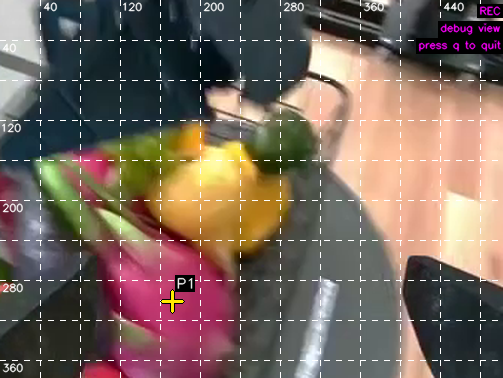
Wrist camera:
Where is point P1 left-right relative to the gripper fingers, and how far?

left by 3.8 cm

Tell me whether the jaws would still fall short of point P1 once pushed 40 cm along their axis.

nope

